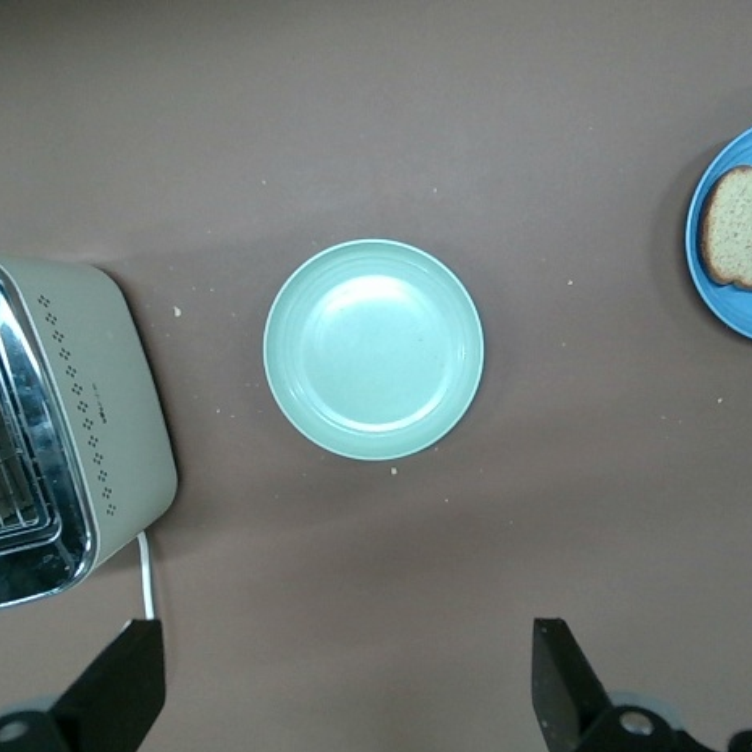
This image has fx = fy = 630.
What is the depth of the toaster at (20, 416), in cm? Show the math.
Real span ≈ 23.8 cm
Endpoints: (7, 258), (36, 598)
Span in the image = √((36 − 7)² + (598 − 258)²) = 341 px
Distance from the camera = focal length × real span / span in the image = 630 × 23.8 / 341 = 44.0 cm
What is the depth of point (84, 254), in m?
0.584
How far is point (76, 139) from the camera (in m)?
0.570
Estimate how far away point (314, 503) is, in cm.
61.1
